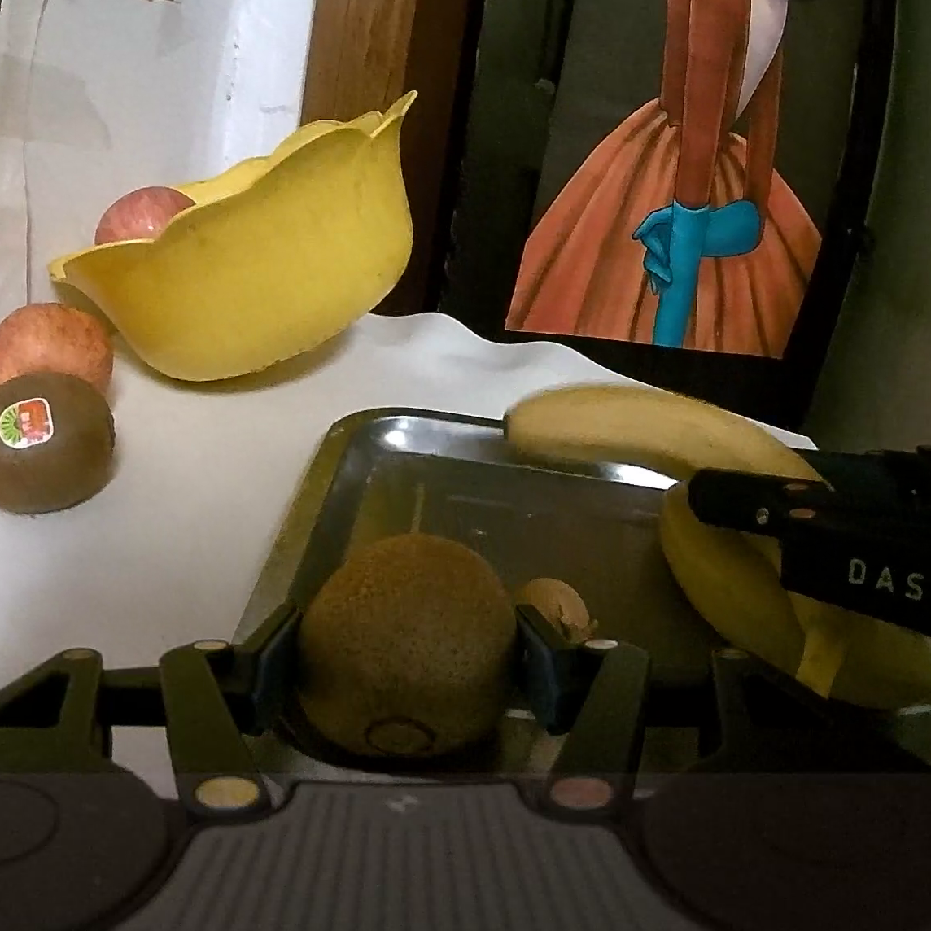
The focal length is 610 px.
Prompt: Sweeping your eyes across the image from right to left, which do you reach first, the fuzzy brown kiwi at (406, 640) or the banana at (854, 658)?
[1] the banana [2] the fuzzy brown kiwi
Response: [1]

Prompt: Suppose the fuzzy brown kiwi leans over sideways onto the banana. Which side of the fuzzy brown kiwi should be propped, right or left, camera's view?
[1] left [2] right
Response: [2]

